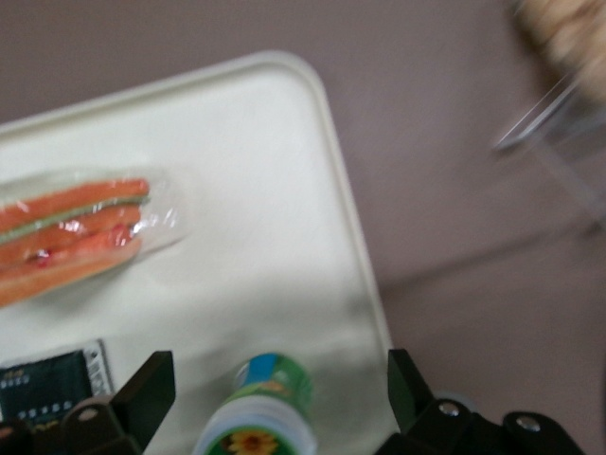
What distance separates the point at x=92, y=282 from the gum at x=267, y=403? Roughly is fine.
150 mm
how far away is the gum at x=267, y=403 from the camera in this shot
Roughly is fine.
165 mm
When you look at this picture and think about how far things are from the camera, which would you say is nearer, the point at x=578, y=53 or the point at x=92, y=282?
the point at x=578, y=53
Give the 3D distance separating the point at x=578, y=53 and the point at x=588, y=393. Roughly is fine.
212 mm
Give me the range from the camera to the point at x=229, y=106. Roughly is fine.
237 mm
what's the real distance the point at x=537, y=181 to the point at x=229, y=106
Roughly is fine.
207 mm
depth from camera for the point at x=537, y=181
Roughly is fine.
237 mm
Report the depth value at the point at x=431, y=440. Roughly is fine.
83 mm
